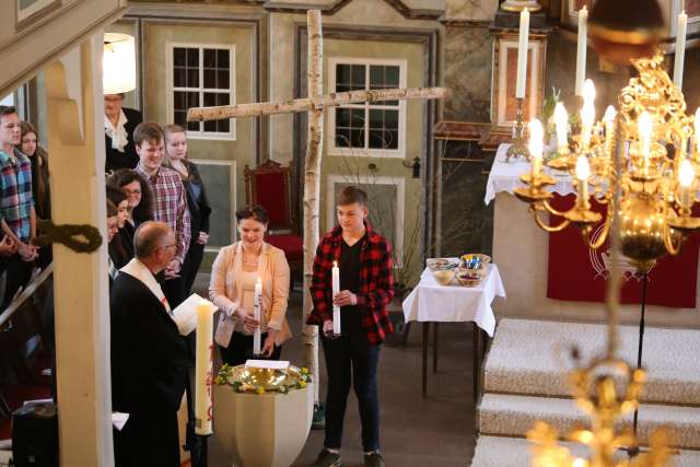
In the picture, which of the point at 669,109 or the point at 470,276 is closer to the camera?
the point at 669,109

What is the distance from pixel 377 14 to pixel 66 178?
6.34 metres

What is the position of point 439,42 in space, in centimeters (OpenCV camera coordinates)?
(79, -169, 1138)

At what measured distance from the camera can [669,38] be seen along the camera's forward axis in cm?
945

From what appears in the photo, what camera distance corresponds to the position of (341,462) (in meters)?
7.20

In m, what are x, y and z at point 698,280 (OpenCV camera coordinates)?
(2.30, 0.31, 8.51)

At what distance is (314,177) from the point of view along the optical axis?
7480 mm

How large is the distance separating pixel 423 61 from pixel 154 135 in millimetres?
3948

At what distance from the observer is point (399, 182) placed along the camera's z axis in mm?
11656

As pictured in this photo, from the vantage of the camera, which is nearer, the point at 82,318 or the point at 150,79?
the point at 82,318

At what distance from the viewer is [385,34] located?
1145 centimetres

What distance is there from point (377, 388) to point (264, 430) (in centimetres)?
140

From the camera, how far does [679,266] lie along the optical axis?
8.47m

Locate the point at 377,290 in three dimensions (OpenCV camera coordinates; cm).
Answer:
(15, 31, 692)

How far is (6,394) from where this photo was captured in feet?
23.8

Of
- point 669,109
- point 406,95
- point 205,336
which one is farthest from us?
point 406,95

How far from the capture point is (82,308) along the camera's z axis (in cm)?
557

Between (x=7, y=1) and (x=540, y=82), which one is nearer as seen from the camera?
(x=7, y=1)

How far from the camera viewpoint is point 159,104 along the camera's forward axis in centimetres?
1190

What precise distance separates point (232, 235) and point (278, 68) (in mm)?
1636

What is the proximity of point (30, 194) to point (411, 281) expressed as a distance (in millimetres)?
4364

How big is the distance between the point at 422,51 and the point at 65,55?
6.65 metres

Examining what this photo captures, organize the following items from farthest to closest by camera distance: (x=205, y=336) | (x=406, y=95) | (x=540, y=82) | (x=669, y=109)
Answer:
(x=540, y=82)
(x=406, y=95)
(x=669, y=109)
(x=205, y=336)
